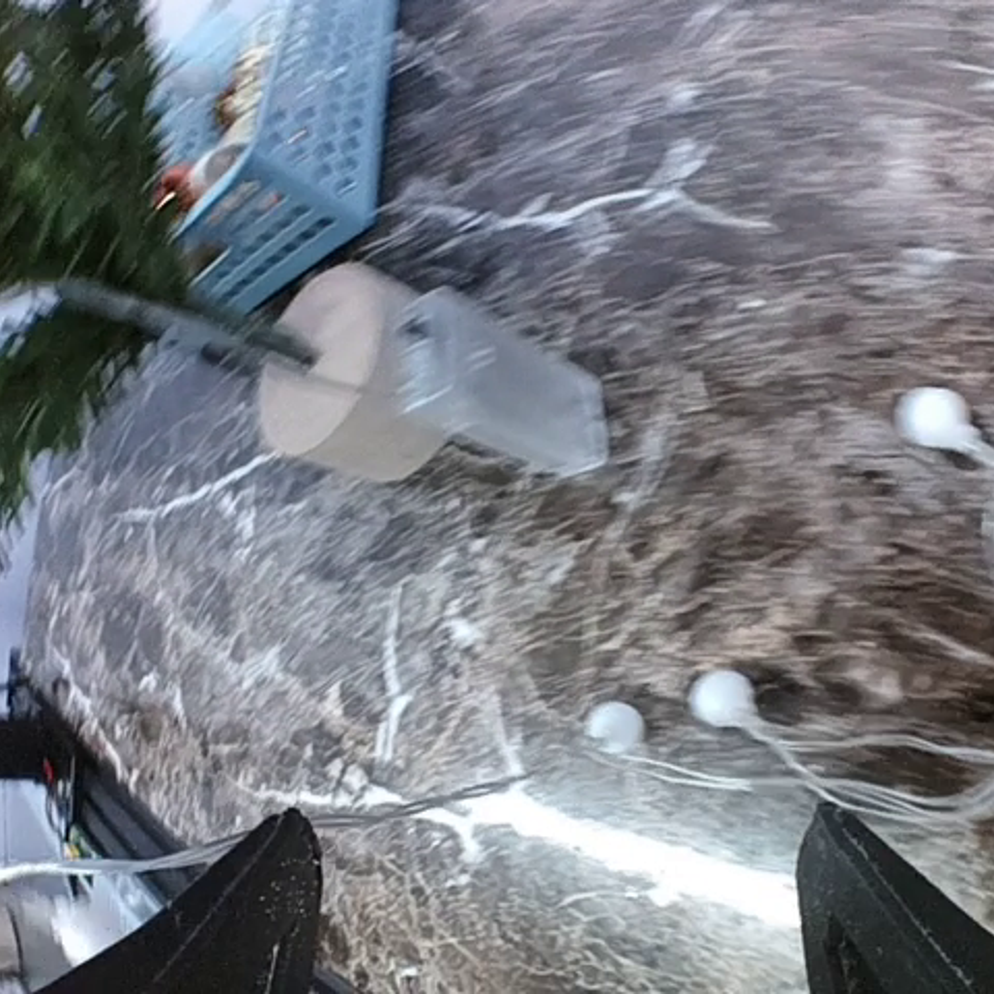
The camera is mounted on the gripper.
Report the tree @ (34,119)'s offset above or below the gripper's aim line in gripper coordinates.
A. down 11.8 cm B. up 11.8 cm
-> B
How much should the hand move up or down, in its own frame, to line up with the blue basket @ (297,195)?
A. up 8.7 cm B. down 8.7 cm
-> A
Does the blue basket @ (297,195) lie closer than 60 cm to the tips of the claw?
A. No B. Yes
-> B
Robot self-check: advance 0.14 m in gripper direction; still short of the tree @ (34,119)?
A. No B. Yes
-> A
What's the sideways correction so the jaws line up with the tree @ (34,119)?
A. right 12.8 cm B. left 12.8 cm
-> B
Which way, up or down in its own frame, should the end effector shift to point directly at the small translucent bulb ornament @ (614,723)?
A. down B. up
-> A
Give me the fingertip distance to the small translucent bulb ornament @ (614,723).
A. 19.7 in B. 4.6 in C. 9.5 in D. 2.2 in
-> B
